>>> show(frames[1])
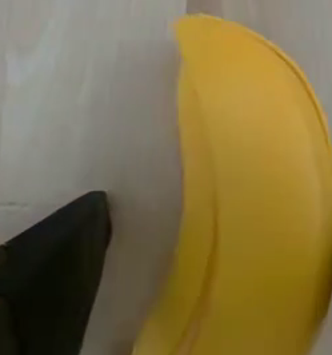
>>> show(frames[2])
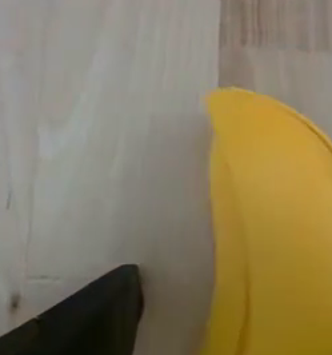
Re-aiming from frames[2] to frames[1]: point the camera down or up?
Down.
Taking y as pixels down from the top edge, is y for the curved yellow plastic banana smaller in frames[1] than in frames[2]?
Yes.
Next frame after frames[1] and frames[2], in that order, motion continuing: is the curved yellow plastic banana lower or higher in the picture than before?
Lower.
